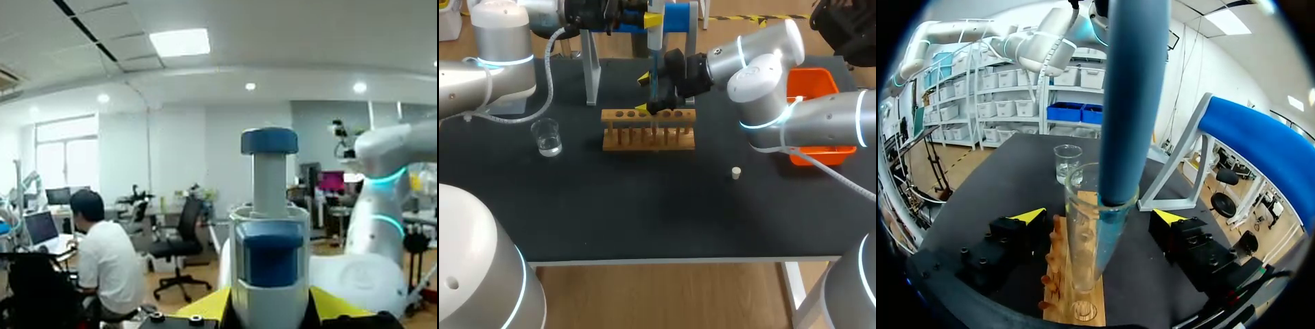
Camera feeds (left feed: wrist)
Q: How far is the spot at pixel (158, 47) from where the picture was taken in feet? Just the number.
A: 10.1
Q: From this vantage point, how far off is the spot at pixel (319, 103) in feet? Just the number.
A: 18.1
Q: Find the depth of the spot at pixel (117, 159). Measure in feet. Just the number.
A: 17.2
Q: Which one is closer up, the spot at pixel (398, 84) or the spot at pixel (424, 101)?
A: spot at pixel (398, 84)
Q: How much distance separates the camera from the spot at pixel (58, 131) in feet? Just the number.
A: 17.9
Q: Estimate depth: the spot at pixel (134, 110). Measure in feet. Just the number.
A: 17.5
